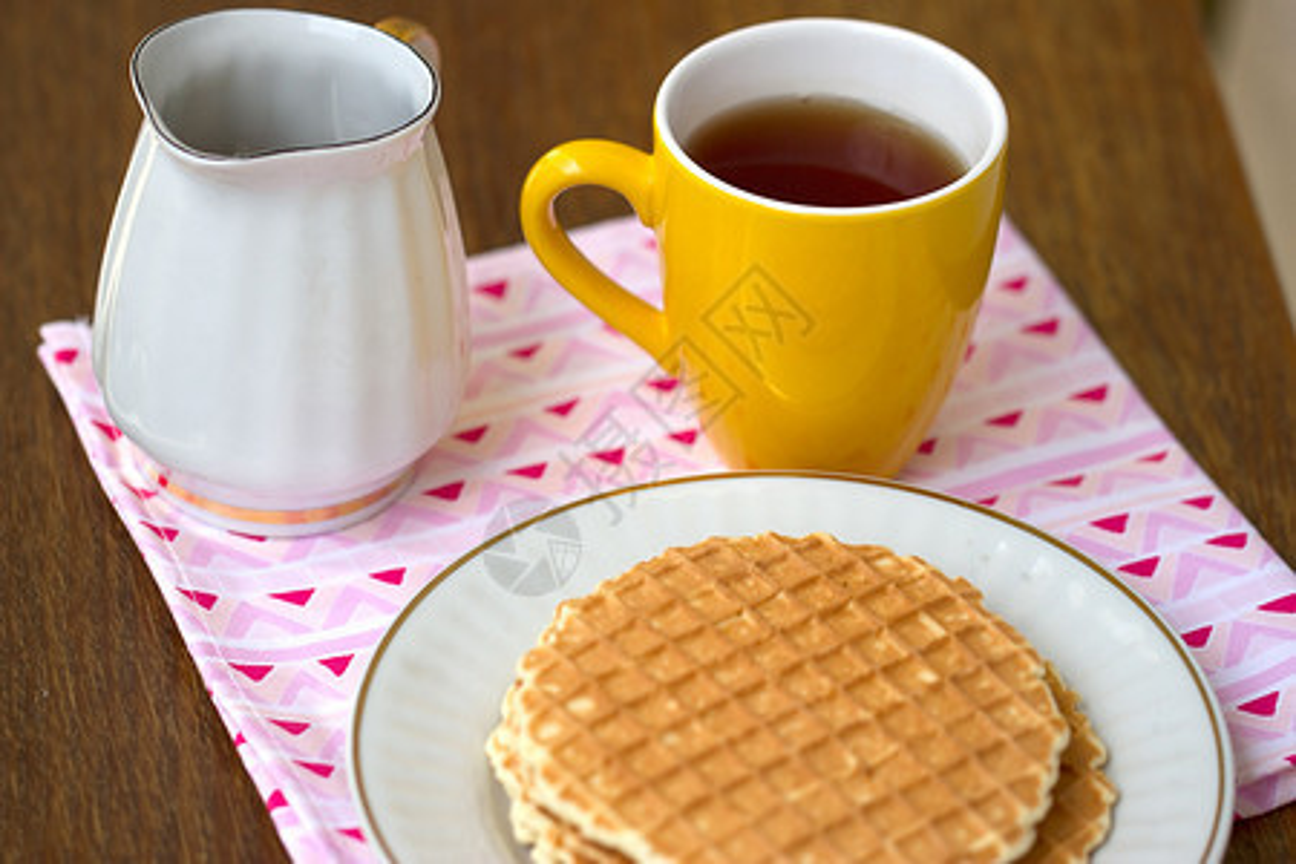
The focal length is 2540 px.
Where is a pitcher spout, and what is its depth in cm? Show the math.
Pixel: (280, 87)
Edges: (133, 82), (439, 93)
Size in the image = √((439 − 133)² + (93 − 82)²) = 306 px
Actual size ≈ 7.4 cm
Distance = focal length × actual size ÷ size in the image = 2540 × 7.4 ÷ 306 = 61.4 cm
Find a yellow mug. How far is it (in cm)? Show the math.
Pixel: (799, 272)
Edges: (793, 24), (799, 462)
Size in the image = √((799 − 793)² + (462 − 24)²) = 438 px
Actual size ≈ 10.8 cm
Distance = focal length × actual size ÷ size in the image = 2540 × 10.8 ÷ 438 = 62.6 cm
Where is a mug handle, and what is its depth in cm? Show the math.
Pixel: (568, 257)
Edges: (565, 145), (666, 370)
Size in the image = √((666 − 565)² + (370 − 145)²) = 247 px
Actual size ≈ 6.2 cm
Distance = focal length × actual size ÷ size in the image = 2540 × 6.2 ÷ 247 = 63.8 cm
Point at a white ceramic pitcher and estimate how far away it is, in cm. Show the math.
Pixel: (280, 269)
Edges: (280, 15), (280, 534)
Size in the image = 534 − 15 = 519 px
Actual size ≈ 12.3 cm
Distance = focal length × actual size ÷ size in the image = 2540 × 12.3 ÷ 519 = 60.2 cm
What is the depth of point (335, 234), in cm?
58.5
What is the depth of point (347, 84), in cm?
61.5
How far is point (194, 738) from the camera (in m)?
0.59
